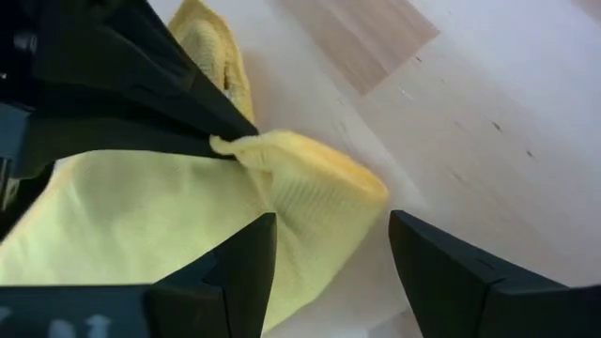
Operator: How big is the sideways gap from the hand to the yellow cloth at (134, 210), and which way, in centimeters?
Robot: 10 cm to the left, more or less.
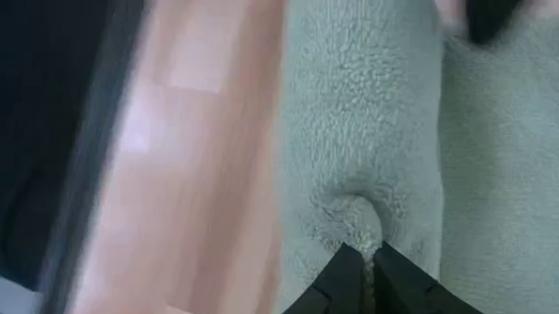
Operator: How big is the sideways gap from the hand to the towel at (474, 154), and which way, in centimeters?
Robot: 5 cm to the right, more or less.
